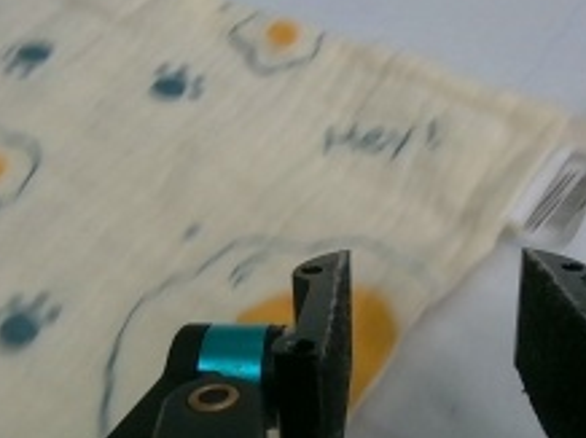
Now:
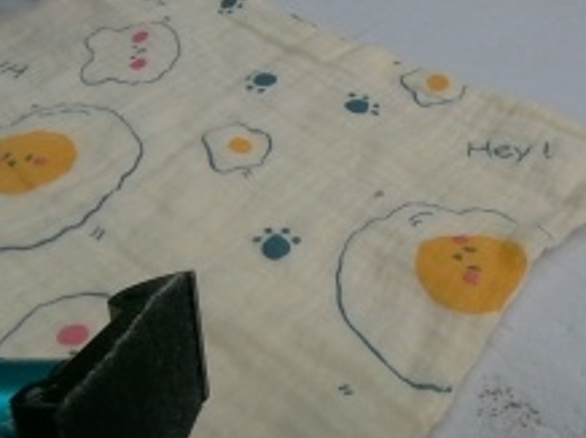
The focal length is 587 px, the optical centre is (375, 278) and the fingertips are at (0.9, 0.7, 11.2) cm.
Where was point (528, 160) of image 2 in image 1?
[408, 153]
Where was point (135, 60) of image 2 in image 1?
out of view
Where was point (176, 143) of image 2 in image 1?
out of view
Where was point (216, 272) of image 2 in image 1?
out of view
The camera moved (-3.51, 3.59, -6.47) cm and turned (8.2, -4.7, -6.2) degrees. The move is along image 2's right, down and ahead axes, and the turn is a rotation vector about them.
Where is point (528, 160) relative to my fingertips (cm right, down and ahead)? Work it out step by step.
In image 1: (408, 153)
Lens distortion: small
Corrected for the turn = (408, 153) rotated by (-8.2, 4.7, 6.2) degrees = (464, 245)
Disparity in y = 245 - 160 = 85 px
Pixels from centre = 245 - 278 = -33 px
Depth = (focal length * move down - pixels from centre * move ahead) / disparity = (587 * 3.59 - (-33) * (-6.47)) / 85 = (2107.33 - 213.51) / 85 = 1893.82 / 85 = 22.3 cm
Right of the camera = (x - centre x) * depth / focal length = (528 - 375) * 22.3 / 587 = 5.8 cm
Down from the camera = (y - centre y) * depth / focal length = (160 - 278) * 22.3 / 587 = -4.5 cm
Offset = (right, down, depth) - fingertips = (5.8, -4.5, 22.3) - (0.9, 0.7, 11.2) = (4.9, -5.2, 11.1) cm
Between the fingers? no
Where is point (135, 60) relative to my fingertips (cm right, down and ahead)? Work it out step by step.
In image 1: out of view, so can't triangulate
Depth: about 27.7 cm
Right of the camera = (x - centre x) * depth / focal length = (135 - 375) * 27.7 / 587 = -11.3 cm
Down from the camera = (y - centre y) * depth / focal length = (60 - 278) * 27.7 / 587 = -10.3 cm
Offset = (right, down, depth) - fingertips = (-11.3, -10.3, 27.7) - (0.9, 0.7, 11.2) = (-12.2, -11.0, 16.5) cm
Between the fingers? no
